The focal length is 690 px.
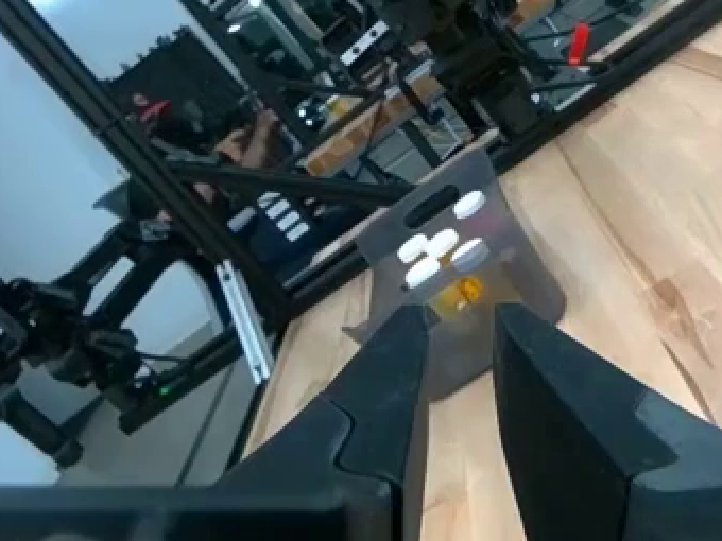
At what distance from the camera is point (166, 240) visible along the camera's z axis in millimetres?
983

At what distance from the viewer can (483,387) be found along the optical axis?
1.483ft

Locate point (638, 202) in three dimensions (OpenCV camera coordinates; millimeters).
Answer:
(206, -51, 498)

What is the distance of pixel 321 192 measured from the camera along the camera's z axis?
0.78 m

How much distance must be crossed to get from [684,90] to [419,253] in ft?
0.95

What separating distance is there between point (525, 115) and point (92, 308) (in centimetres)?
60.5

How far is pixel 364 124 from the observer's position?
73.48 inches

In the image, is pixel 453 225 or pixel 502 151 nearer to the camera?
pixel 453 225

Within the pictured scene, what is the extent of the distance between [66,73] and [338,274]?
0.37 m

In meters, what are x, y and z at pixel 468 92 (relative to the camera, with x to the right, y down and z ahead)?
(0.114, -0.189, 0.716)

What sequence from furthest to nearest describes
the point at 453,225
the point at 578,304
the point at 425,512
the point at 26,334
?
the point at 26,334 → the point at 453,225 → the point at 578,304 → the point at 425,512

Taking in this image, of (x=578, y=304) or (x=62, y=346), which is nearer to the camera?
(x=578, y=304)

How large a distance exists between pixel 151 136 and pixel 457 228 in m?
0.41

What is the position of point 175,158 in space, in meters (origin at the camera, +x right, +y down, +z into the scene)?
(-0.206, -0.127, 0.780)

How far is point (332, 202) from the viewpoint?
805mm

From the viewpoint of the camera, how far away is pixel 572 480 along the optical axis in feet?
0.24

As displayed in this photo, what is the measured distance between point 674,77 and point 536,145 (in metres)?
0.16

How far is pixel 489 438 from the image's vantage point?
40.8 centimetres

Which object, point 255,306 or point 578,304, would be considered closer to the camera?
point 578,304

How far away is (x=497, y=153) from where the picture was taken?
0.74 metres

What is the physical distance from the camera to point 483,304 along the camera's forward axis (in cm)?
44.5

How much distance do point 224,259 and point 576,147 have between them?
1.359 feet

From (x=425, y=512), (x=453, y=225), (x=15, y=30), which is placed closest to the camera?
(x=425, y=512)
